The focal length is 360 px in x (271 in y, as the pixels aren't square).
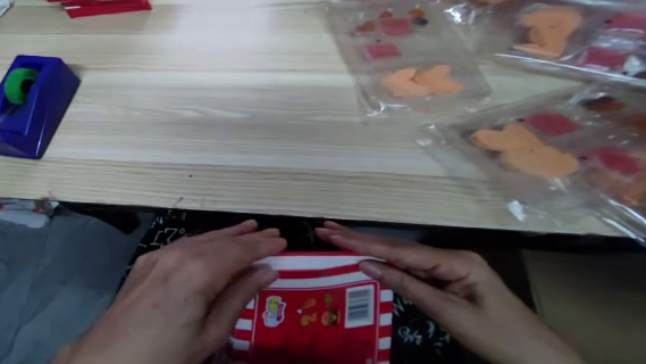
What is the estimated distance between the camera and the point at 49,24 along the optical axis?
39.3 centimetres

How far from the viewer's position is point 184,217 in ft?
1.49

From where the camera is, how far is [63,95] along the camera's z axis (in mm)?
346

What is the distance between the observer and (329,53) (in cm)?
47.4

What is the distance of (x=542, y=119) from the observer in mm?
486

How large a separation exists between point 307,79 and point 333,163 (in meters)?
0.14

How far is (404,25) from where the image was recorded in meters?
0.48

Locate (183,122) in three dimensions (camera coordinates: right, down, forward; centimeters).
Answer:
(-15.6, -8.6, 39.7)

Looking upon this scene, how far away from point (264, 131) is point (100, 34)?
31.1cm

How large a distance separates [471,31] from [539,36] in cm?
6.7

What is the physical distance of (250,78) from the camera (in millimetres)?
432

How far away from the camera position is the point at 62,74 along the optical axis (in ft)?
1.09

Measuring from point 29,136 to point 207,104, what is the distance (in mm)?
211

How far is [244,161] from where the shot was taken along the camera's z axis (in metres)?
0.40

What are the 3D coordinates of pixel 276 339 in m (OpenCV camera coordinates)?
(-0.041, 0.159, 0.332)

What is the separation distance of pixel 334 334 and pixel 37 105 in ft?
1.29

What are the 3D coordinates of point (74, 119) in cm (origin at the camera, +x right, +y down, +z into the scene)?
(-29.3, -8.9, 36.6)
